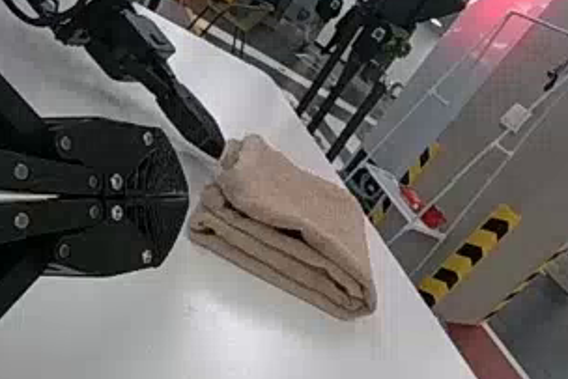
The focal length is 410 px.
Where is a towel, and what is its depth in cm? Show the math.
Location: (296, 215)
Endpoints: (214, 181), (369, 267)
Apparent span = √((369 - 214)² + (267 - 181)²) = 177 px
Actual span ≈ 16.5 cm
Depth = focal length · actual span / apparent span = 410 · 16.5 / 177 = 38.2 cm
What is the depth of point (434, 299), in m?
2.26
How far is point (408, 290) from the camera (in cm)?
52.2
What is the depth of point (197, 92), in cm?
65.0
